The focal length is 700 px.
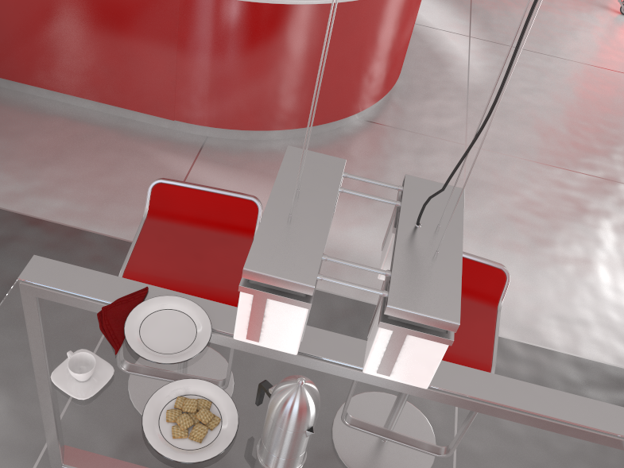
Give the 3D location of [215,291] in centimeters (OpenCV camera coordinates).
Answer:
(-30, 18, 222)

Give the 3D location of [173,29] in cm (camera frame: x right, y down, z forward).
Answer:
(-70, -104, 356)

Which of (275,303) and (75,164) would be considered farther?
(75,164)

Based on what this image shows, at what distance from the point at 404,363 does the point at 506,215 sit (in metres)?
3.10

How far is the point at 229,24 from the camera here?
3.51 m

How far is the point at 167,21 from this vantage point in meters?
3.53

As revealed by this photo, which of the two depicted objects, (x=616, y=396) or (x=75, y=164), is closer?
(x=616, y=396)

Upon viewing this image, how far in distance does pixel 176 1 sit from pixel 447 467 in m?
2.67

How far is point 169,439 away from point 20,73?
3.03m

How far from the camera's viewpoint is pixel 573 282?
365cm

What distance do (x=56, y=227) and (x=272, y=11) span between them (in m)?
1.49

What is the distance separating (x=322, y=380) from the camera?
1.73 m

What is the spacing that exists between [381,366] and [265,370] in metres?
0.74

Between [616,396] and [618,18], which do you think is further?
[618,18]

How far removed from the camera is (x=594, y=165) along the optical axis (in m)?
4.48

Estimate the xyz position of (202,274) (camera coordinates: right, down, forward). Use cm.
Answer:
(-35, 13, 226)

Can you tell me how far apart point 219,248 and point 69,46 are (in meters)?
1.99

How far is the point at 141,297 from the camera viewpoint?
1.81 metres

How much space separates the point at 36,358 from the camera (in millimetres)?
1633

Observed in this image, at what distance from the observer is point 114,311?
1.77 meters

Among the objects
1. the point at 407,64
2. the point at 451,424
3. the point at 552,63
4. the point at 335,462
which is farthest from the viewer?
the point at 552,63

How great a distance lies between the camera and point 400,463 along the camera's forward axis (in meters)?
1.60

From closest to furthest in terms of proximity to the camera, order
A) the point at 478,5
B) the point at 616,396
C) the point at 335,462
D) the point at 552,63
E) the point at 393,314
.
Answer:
the point at 393,314, the point at 335,462, the point at 616,396, the point at 552,63, the point at 478,5
